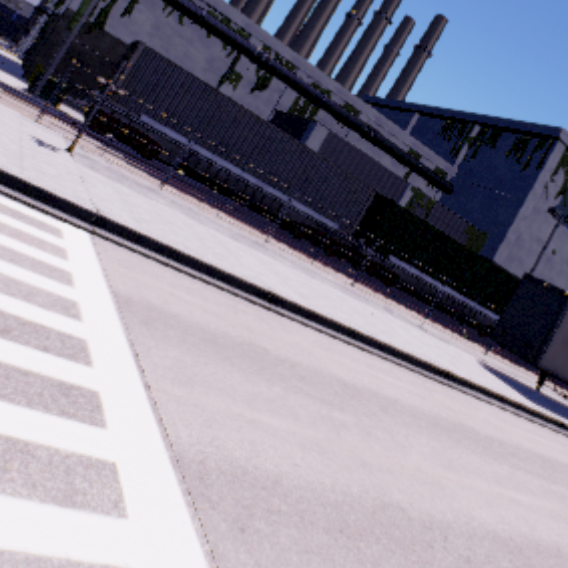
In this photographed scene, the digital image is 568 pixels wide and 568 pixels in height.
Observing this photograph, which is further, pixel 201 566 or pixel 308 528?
pixel 308 528

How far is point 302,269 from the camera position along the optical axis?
22.7 meters

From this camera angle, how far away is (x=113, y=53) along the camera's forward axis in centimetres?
4140

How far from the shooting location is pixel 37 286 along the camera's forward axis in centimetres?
747

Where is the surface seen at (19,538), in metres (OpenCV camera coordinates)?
(-1.26, 1.23, 3.75)

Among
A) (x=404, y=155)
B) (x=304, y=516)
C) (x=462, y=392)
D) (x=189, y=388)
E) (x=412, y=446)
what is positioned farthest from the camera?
(x=404, y=155)

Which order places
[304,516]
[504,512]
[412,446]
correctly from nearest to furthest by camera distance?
[304,516], [504,512], [412,446]

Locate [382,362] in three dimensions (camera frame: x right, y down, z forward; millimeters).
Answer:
(2220, 1617, 14049)

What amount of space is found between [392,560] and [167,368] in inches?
116

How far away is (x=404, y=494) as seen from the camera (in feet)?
23.2

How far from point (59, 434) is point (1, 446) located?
490mm

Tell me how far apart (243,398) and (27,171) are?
6711 mm

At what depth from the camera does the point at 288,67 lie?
44855mm

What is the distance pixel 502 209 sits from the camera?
45755 mm

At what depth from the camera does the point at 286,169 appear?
2876 centimetres

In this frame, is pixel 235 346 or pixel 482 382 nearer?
pixel 235 346

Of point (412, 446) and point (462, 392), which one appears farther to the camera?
point (462, 392)

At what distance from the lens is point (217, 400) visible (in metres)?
6.94

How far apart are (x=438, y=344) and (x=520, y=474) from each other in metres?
10.7

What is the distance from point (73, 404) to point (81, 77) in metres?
40.0

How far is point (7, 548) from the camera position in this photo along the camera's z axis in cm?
364

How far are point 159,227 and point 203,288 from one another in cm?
244

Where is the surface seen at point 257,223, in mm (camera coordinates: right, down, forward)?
(-865, -2617, 26913)
